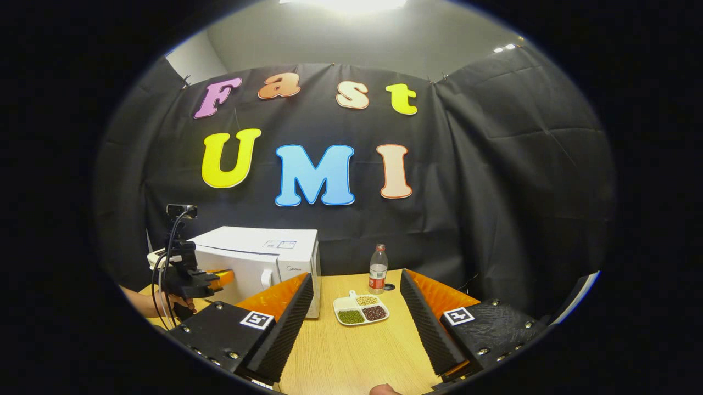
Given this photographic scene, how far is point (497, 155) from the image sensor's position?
0.599m

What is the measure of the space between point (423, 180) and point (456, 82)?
0.817 m

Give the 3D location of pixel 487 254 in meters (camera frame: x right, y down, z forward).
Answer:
(0.643, 0.291, 0.628)

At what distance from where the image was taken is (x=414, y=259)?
814mm

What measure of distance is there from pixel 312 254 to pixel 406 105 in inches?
39.53

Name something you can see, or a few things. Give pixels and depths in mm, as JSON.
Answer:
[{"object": "bottle", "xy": [377, 269], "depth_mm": 563}, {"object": "food tray", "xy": [361, 309], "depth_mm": 431}]

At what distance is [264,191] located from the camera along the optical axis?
2.257ft

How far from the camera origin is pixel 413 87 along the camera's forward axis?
0.888 metres

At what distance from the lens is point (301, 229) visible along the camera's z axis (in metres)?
0.719

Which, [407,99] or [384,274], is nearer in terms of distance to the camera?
[384,274]

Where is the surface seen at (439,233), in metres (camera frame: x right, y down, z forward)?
(0.454, 0.196, 0.839)

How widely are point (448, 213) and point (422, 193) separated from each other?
198mm

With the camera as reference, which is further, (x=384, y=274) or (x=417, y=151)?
(x=417, y=151)

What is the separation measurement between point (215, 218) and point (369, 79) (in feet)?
3.936

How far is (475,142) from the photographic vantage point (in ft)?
2.385

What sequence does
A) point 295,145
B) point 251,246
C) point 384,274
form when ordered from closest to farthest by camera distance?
point 251,246 → point 384,274 → point 295,145

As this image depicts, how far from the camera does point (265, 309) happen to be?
78 mm

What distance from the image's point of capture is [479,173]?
715mm
